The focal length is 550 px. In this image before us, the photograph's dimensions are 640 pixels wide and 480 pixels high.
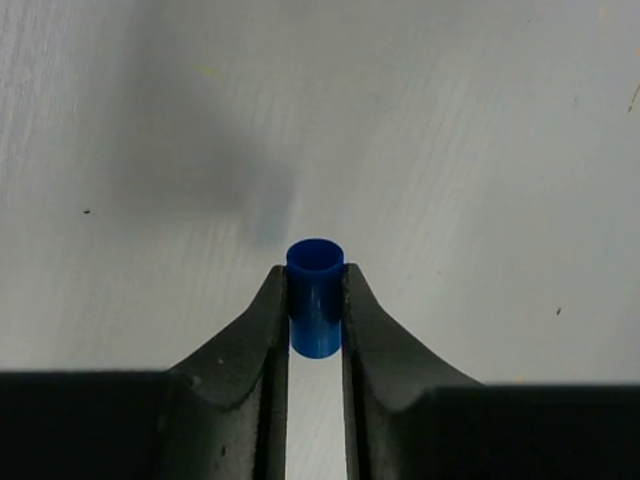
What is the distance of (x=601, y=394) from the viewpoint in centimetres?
3.4

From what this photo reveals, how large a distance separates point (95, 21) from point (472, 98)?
116 mm

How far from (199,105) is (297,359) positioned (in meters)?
0.10

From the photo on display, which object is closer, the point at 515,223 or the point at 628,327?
the point at 515,223

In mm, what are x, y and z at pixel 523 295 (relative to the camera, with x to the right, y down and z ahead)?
(86, 23, 232)

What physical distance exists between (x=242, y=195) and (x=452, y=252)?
86mm

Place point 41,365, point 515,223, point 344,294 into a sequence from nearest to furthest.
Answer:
point 344,294, point 41,365, point 515,223

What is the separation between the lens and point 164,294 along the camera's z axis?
0.17 m

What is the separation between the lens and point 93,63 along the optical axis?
0.13m

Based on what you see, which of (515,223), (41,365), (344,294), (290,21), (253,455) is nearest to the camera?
(253,455)

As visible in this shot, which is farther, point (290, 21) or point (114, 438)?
point (290, 21)

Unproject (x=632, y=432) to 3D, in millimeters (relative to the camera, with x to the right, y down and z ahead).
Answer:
(19, 11, 33)

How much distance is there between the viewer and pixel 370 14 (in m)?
0.15

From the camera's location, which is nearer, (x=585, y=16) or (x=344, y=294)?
(x=344, y=294)

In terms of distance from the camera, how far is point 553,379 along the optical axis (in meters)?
0.27

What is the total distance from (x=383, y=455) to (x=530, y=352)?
0.22 m

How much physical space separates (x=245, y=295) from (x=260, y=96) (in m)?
0.07

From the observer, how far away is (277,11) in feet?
0.47

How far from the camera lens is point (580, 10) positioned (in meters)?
0.18

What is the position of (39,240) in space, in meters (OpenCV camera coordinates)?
(-0.077, 0.000, 0.150)

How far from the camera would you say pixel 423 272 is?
0.674 feet

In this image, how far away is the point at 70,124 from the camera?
0.14 metres

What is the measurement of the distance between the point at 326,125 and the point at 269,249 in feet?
0.14
